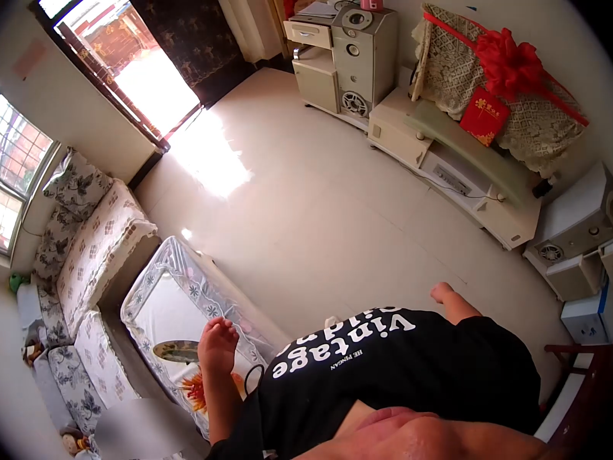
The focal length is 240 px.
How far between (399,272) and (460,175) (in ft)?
2.253

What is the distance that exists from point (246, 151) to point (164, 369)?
1722 mm

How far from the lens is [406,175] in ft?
4.767

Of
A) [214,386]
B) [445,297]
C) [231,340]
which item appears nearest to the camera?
[214,386]

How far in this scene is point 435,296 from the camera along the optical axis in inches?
23.04

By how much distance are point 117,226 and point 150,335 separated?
814mm

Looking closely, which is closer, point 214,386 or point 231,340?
point 214,386

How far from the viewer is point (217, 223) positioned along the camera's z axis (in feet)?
5.297

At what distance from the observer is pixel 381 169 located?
152.1cm

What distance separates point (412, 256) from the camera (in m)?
1.288

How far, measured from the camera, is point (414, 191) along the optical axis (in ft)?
4.674

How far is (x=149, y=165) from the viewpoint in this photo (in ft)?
5.874

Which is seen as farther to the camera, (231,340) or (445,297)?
(445,297)

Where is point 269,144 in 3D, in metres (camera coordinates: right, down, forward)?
(-0.297, -0.692, 1.798)

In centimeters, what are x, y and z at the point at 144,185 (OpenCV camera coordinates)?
(-152.2, -43.1, 181.0)

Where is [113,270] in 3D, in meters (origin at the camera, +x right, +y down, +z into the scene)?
(-1.377, 0.282, 1.240)

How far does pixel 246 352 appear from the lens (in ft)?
2.940

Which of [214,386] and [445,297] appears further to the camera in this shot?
[445,297]

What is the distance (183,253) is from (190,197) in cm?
67.7

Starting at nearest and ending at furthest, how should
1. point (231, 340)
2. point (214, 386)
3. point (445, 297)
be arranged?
point (214, 386)
point (231, 340)
point (445, 297)

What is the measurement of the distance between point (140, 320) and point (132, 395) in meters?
0.513

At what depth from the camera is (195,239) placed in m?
1.590

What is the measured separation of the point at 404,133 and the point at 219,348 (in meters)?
1.389
